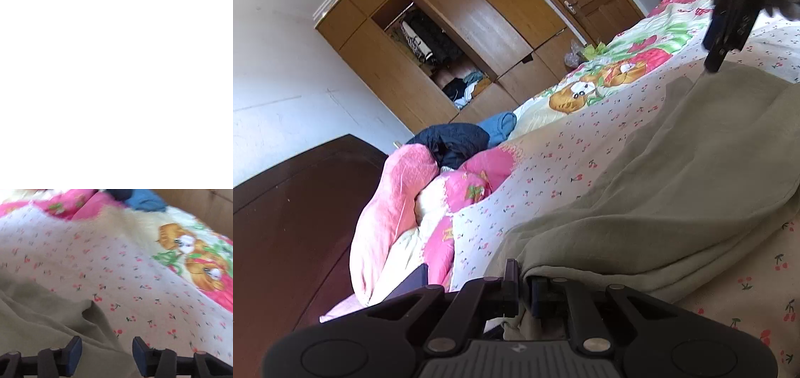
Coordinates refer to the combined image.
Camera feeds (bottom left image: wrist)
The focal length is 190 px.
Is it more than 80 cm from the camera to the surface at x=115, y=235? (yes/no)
no

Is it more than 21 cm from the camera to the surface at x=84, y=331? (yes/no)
no

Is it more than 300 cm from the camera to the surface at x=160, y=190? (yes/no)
no

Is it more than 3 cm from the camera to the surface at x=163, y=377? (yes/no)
yes

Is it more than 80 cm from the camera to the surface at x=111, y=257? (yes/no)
no

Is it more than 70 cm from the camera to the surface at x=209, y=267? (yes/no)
no

